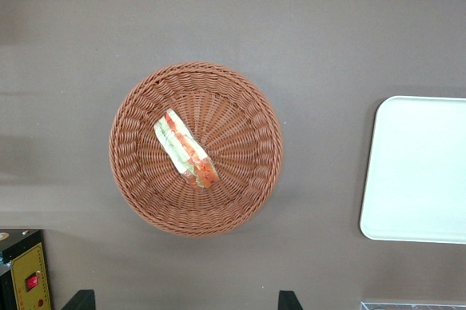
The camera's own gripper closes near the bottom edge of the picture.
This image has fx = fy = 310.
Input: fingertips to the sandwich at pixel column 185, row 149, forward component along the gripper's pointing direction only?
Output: Around 320 millimetres to go.
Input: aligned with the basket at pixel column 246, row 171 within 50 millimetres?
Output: no
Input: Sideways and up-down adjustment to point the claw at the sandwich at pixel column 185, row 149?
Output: Roughly 27 millimetres to the left and 71 millimetres up.
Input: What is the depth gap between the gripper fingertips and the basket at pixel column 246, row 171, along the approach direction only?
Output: Something like 417 millimetres.
